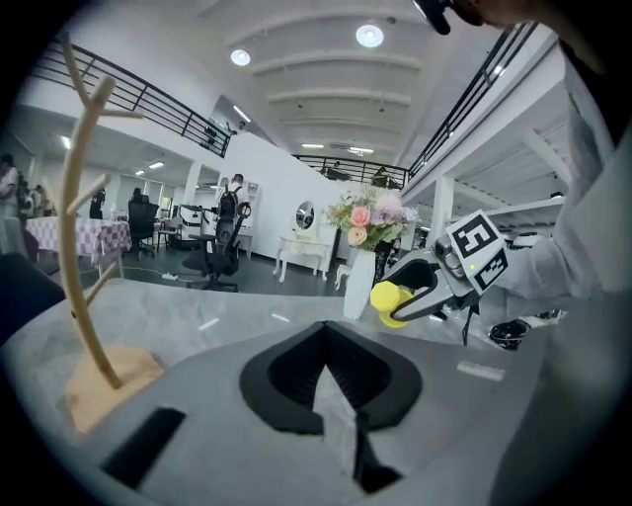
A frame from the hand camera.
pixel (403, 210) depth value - 346 mm
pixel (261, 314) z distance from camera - 355 mm
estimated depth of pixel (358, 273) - 420 mm
